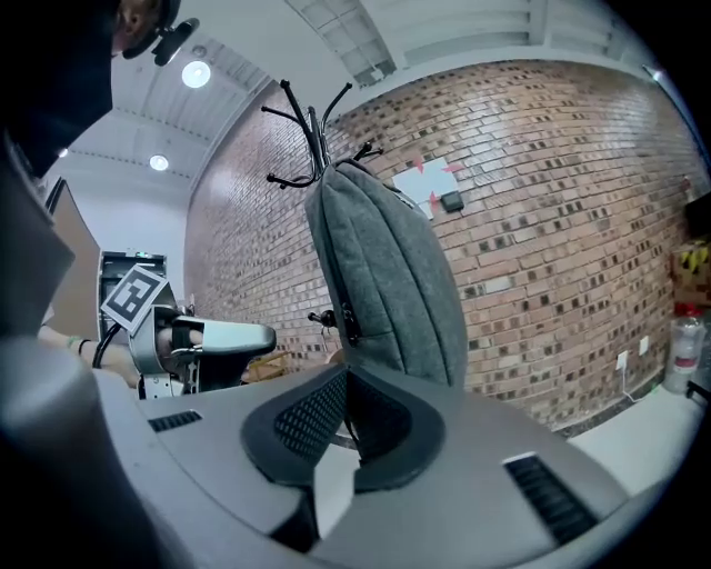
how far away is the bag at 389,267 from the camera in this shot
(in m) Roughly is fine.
Approximately 0.17m.
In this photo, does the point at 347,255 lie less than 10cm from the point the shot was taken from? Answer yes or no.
No.
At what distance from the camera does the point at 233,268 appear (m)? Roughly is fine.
Approximately 1.86m.
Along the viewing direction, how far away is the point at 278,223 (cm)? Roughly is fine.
Approximately 137cm.
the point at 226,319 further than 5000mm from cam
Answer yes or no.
No.
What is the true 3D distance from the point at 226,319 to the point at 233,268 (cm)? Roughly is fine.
Approximately 80cm.
